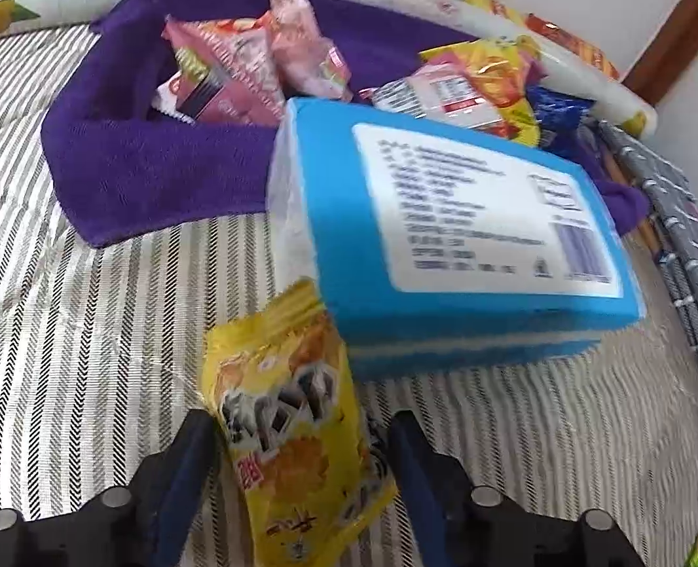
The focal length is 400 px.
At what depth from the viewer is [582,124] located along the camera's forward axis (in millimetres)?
370

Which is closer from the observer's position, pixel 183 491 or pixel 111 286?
pixel 183 491

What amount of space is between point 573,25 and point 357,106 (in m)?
0.60

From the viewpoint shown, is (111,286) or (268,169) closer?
(111,286)

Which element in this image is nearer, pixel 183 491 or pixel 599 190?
pixel 183 491

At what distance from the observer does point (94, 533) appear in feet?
0.17

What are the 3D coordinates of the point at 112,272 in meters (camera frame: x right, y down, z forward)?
(-0.094, -0.006, 0.141)

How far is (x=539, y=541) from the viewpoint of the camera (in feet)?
0.20

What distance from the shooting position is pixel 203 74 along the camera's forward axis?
0.469ft

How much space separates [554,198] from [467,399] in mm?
93

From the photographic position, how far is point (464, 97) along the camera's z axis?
0.21 metres

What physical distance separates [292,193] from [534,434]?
14.7cm

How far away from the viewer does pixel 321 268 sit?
10.2 centimetres

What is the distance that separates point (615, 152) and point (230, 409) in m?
0.42

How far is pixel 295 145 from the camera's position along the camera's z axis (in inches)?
4.76

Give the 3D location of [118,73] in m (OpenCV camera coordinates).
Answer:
(-0.110, -0.109, 0.157)

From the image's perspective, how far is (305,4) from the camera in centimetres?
22.8

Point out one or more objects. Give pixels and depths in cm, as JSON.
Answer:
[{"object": "purple towel", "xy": [150, 164], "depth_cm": 13.5}, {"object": "yellow snack pack", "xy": [294, 438], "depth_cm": 8.4}, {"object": "blue tissue box", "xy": [445, 229], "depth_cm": 12.0}]
